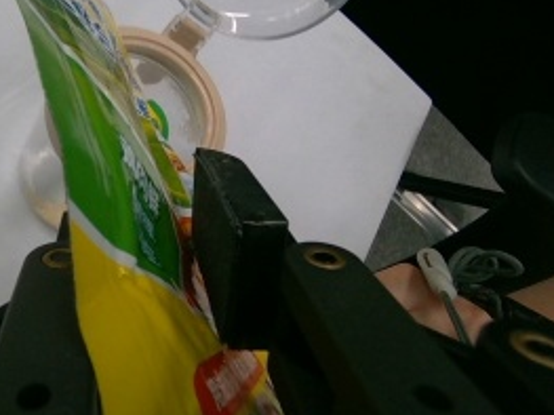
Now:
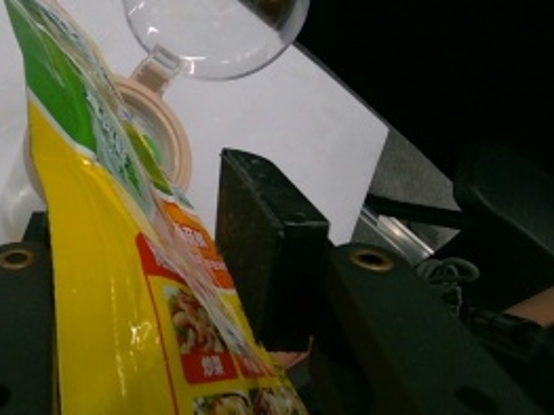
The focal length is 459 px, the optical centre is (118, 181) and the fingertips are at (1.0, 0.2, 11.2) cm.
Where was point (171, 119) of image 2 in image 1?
[205, 80]
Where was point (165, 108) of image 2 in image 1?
[199, 68]
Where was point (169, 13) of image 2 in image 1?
out of view
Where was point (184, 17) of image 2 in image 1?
out of view
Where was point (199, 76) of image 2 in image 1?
[239, 35]
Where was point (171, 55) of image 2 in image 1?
[209, 11]
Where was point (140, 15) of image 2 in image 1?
out of view
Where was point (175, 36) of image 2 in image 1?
out of view
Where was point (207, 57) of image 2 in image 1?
[250, 14]
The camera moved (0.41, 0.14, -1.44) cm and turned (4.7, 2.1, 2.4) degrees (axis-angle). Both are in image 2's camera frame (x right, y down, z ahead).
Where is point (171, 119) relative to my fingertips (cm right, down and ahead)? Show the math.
Match in image 1: (205, 80)
Lens distortion: small
Without the rotation = (205, 80) rotated by (-4.7, -2.1, -2.4) degrees = (183, 116)
Shift in x = 183 - 171 = 12 px
Pixels from centre = 183 - 118 = 65 px
Depth = (focal length × move right - pixels from centre × move ahead) / shift = (459 × 0.41 - 65 × (-1.44)) / 12 = (188.19 - (-93.6)) / 12 = 281.79 / 12 = 23.5 cm
Right of the camera = (x - centre x) × depth / focal length = (171 - 118) × 23.5 / 459 = 2.7 cm
Down from the camera = (y - centre y) × depth / focal length = (119 - 181) × 23.5 / 459 = -3.2 cm
Offset = (right, down, depth) - fingertips = (2.7, -3.2, 23.5) - (1.0, 0.2, 11.2) = (1.7, -3.4, 12.3) cm
Between the fingers? no
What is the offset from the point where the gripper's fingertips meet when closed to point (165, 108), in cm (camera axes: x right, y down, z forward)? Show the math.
Match in image 1: (199, 68)
Lens distortion: small
Without the rotation = (199, 68) rotated by (-4.7, -2.1, -2.4) degrees = (177, 105)
Shift in x = 177 - 165 = 12 px
Pixels from centre = 177 - 118 = 59 px
Depth = (focal length × move right - pixels from centre × move ahead) / shift = (459 × 0.41 - 59 × (-1.44)) / 12 = (188.19 - (-84.96)) / 12 = 273.15 / 12 = 22.8 cm
Right of the camera = (x - centre x) × depth / focal length = (165 - 118) × 22.8 / 459 = 2.3 cm
Down from the camera = (y - centre y) × depth / focal length = (108 - 181) × 22.8 / 459 = -3.6 cm
Offset = (right, down, depth) - fingertips = (2.3, -3.6, 22.8) - (1.0, 0.2, 11.2) = (1.3, -3.8, 11.6) cm
Between the fingers? no
